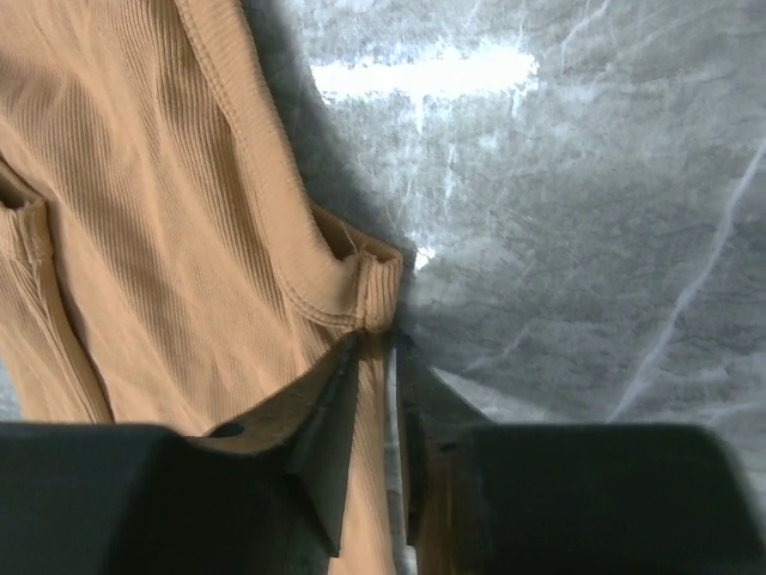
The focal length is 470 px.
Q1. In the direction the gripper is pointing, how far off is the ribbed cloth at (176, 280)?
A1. 3.9 cm

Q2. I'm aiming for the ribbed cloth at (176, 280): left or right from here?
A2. left

